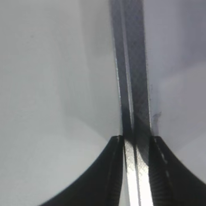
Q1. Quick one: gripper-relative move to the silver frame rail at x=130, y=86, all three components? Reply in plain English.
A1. My fingers reach the silver frame rail at x=130, y=86 once I move 0.4 cm to the left, 3.4 cm up and 1.7 cm forward.

